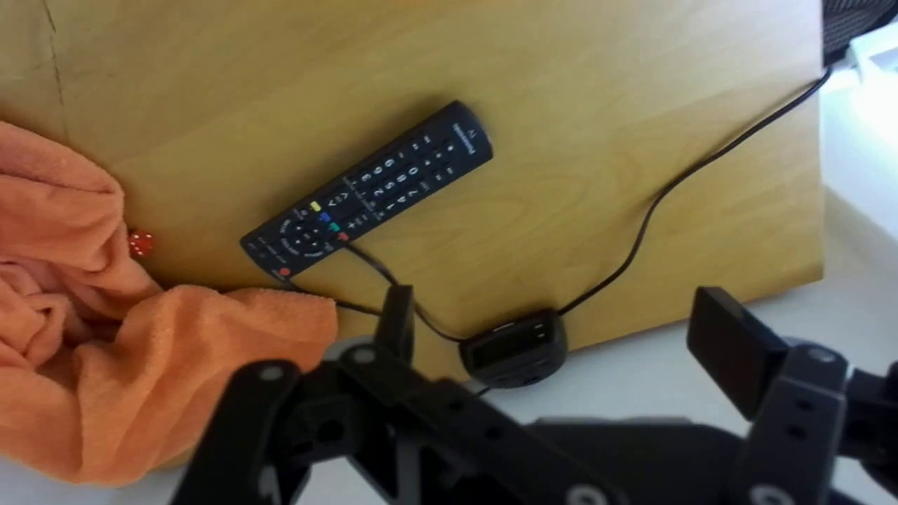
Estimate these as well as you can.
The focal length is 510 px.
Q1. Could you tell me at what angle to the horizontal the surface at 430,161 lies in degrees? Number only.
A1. 1

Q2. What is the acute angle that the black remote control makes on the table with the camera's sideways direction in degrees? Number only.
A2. 33

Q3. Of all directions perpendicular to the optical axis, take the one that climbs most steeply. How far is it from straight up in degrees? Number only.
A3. 54

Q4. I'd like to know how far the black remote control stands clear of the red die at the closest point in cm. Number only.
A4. 9.4

